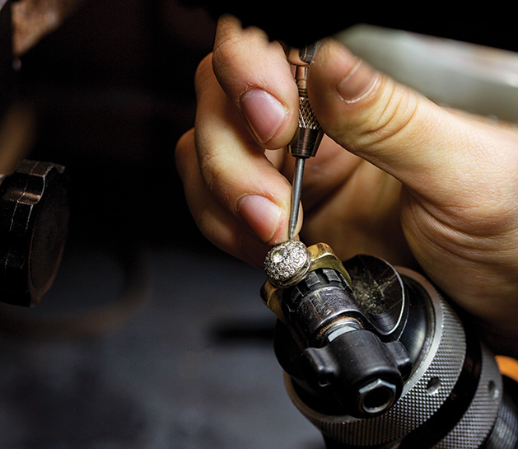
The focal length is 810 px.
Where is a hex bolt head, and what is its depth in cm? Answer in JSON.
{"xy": [376, 396], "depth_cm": 20.0}
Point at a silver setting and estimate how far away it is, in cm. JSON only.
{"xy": [287, 263], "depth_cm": 22.3}
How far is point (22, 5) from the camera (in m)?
0.242
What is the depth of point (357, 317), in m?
0.213
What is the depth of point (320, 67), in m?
0.205
